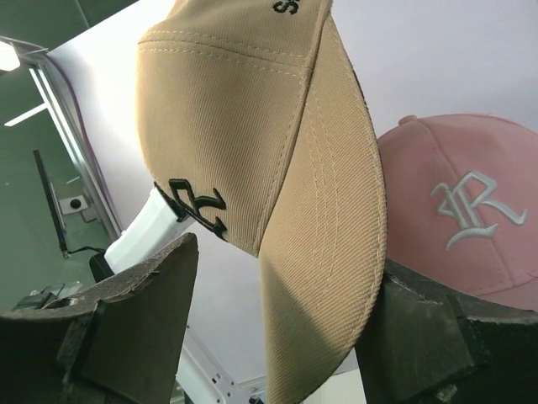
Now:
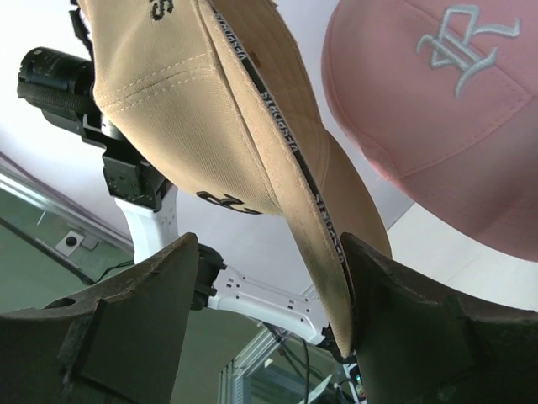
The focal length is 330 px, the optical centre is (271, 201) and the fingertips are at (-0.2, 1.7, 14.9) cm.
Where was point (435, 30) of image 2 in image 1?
[453, 184]
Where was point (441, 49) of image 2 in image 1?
[451, 201]
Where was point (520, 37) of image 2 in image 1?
[522, 227]
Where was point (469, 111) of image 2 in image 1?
[452, 267]
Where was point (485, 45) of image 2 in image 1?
[489, 217]
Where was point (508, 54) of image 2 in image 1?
[506, 236]
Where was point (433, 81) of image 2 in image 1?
[433, 224]
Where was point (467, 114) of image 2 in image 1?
[449, 269]
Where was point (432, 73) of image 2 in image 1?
[435, 217]
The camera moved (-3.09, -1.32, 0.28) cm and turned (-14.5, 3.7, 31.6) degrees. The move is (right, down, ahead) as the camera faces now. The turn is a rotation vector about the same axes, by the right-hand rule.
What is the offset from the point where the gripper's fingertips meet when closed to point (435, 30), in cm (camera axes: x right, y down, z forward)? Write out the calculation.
In image 1: (453, 184)
Lens distortion: small
Corrected for the turn = (453, 184) rotated by (14.5, -3.7, -31.6) degrees = (380, 9)
Shift in x = 380 - 435 = -55 px
Pixels from centre = 380 - 271 = 109 px
Depth = (focal length · move right - pixels from centre · move ahead) / shift = (330 · (-3.09) - 109 · 0.28) / (-55) = (-1019.7 - 30.52) / (-55) = -1050.22 / (-55) = 19.1 cm
Right of the camera ≈ 9.7 cm
Down from the camera ≈ -10.0 cm
Offset = (right, down, depth) - fingertips = (9.7, -10.0, 19.1) - (-0.2, 1.7, 14.9) = (9.9, -11.7, 4.2) cm
If I closed now, would that point be between the fingertips? no
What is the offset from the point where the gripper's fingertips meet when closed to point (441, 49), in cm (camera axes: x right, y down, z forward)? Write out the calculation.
In image 1: (451, 201)
Lens distortion: small
Corrected for the turn = (451, 201) rotated by (14.5, -3.7, -31.6) degrees = (386, 27)
Shift in x = 386 - 441 = -55 px
Pixels from centre = 386 - 271 = 115 px
Depth = (focal length · move right - pixels from centre · move ahead) / shift = (330 · (-3.09) - 115 · 0.28) / (-55) = (-1019.7 - 32.2) / (-55) = -1051.9 / (-55) = 19.1 cm
Right of the camera ≈ 10.0 cm
Down from the camera ≈ -9.0 cm
Offset = (right, down, depth) - fingertips = (10.0, -9.0, 19.1) - (-0.2, 1.7, 14.9) = (10.2, -10.7, 4.2) cm
If I closed now, would that point be between the fingertips? no
